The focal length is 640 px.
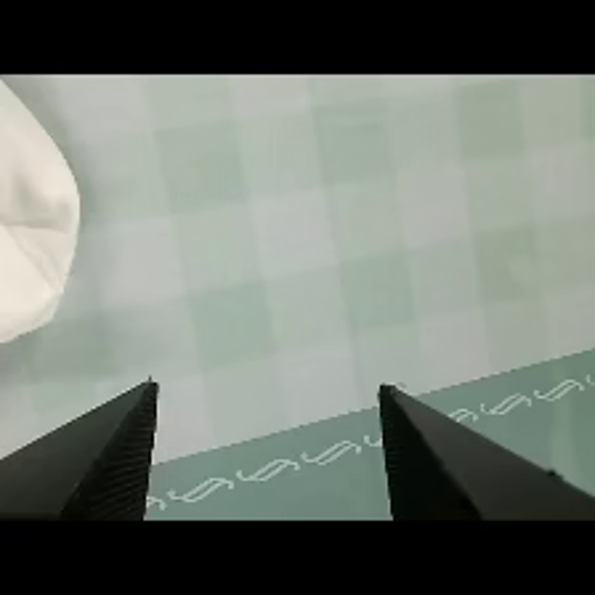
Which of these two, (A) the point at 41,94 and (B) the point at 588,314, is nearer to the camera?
(A) the point at 41,94

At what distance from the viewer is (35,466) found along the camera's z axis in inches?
3.32

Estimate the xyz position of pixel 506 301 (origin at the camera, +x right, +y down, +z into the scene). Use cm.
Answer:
(12.6, -0.4, 35.2)

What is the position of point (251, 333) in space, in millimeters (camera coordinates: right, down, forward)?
(-13, 13, 317)

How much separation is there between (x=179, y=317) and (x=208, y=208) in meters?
0.054

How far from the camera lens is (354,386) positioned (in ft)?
1.092

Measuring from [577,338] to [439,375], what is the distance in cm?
8.9

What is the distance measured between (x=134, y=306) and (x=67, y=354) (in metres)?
0.037

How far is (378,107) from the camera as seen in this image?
327 mm

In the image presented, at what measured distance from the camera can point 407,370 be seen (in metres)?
0.340

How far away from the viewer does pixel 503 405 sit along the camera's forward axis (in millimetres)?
356

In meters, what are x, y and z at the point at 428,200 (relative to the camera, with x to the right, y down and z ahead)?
(0.080, -0.057, 0.337)

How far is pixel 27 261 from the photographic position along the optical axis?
28.9cm

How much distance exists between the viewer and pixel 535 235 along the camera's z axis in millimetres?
354

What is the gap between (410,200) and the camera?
33.4 cm

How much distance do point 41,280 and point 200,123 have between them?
0.343 feet

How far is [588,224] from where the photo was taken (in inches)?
14.28

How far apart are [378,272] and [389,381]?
5.8cm

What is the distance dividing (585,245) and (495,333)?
0.075m
